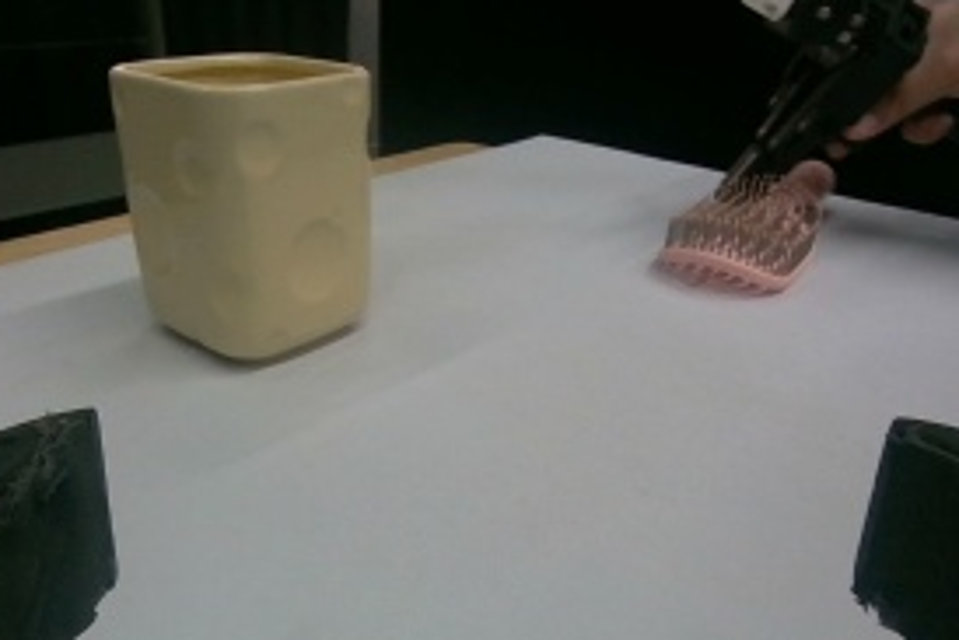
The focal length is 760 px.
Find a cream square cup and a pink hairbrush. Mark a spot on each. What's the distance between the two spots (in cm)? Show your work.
Cream square cup: pixel (239, 124), depth ≈ 26.2 cm
Pink hairbrush: pixel (740, 239), depth ≈ 40.9 cm
Difference in the image plane ≈ 23.8 cm
Depth difference = 40.9 - 26.2 = 14.7 cm
Total distance = sqrt(difference in the image plane^2 + depth difference^2) = sqrt(23.8^2 + 14.7^2) = 28.0 cm
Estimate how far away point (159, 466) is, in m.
0.256
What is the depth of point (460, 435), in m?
0.279
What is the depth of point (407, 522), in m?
0.235
